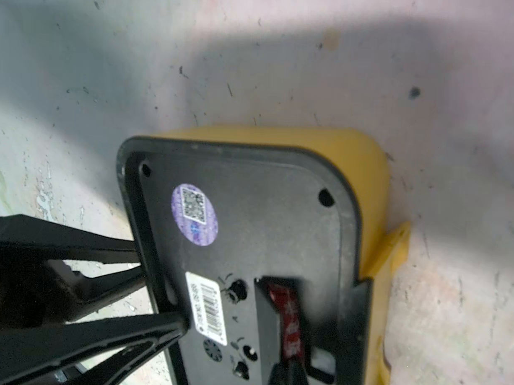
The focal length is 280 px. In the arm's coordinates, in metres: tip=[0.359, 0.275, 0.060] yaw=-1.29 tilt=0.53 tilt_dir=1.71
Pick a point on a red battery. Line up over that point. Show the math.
Red battery: at (286, 322)
Going straight down, the gripper lands at: (332, 293)
Offset right in the image ≈ 0.000 m
Offset up in the image ≈ 0.018 m, after correcting for the viewing angle (in raw pixels, the point is below the landing spot)
Image right, in the arm's axes = (cos(yaw), sin(yaw)) = (cos(-1.29), sin(-1.29)) = (0.277, -0.961)
Image up, in the arm's axes = (-sin(yaw), cos(yaw)) = (0.961, 0.277)
Move = offset right × image right + offset up × image up = 0.000 × (0.277, -0.961) + 0.018 × (0.961, 0.277) = (0.017, 0.005) m
Target = tip + move = (0.359, 0.275) + (0.017, 0.005) = (0.376, 0.280) m
Length of the move = √(0.017² + 0.005²) = 0.018 m
Lined up before moving (within 0.02 m)? 0.018 < 0.02, so yes
